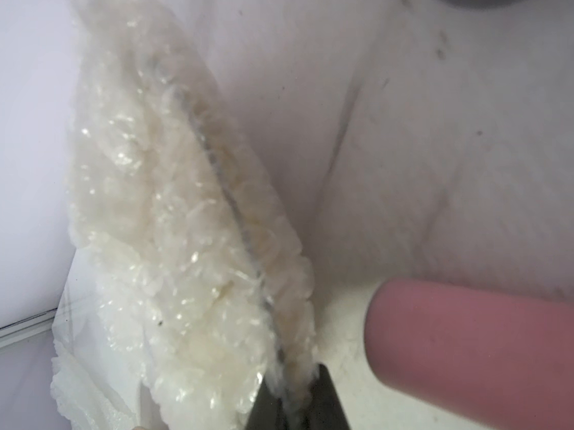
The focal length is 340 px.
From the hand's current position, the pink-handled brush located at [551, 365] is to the right.
